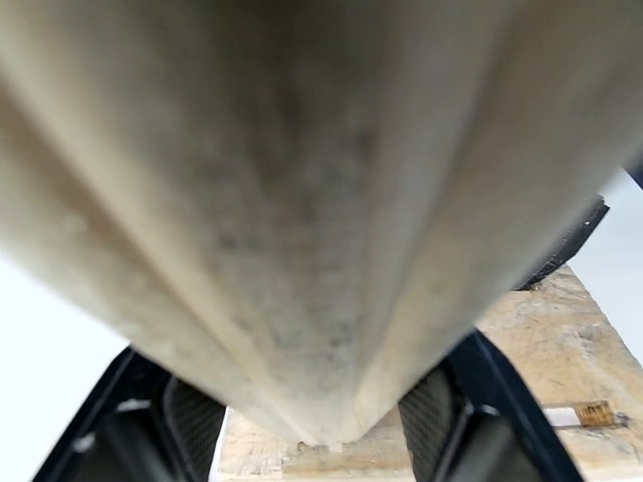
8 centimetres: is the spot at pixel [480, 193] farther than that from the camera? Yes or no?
no
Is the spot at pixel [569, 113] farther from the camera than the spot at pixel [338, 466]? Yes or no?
no
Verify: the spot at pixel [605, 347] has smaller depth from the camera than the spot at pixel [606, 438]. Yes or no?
no
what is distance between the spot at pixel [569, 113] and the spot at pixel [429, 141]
1.5 centimetres
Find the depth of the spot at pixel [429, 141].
3.2 centimetres
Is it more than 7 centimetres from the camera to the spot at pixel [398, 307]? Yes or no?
no
